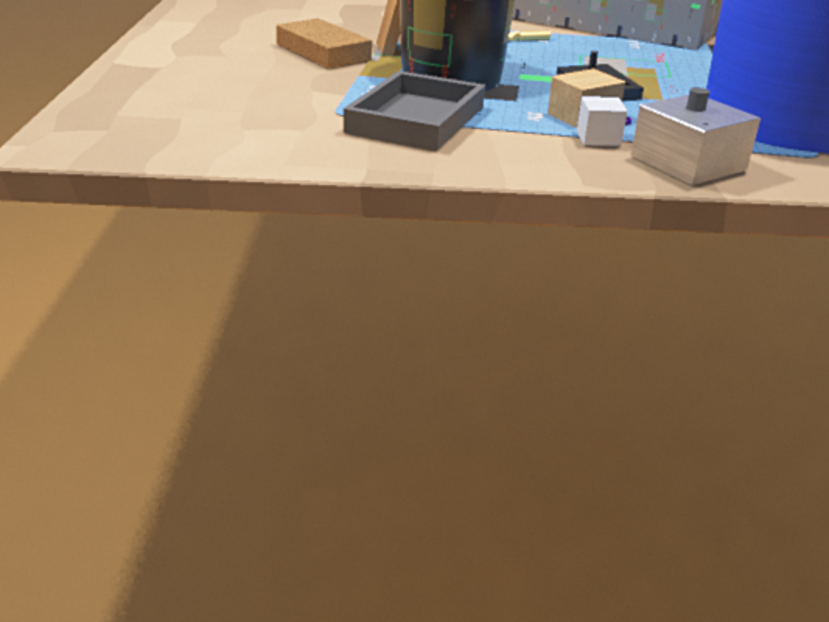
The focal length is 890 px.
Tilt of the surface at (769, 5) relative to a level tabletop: 89°
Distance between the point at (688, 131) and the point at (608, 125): 78 mm
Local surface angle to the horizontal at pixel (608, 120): 90°
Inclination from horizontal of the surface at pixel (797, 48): 89°
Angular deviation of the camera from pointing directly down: 57°
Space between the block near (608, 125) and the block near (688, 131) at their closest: 18 mm
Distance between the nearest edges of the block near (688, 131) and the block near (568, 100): 65 mm
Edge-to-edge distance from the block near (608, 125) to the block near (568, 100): 8 mm
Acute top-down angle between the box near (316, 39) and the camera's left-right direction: 52°
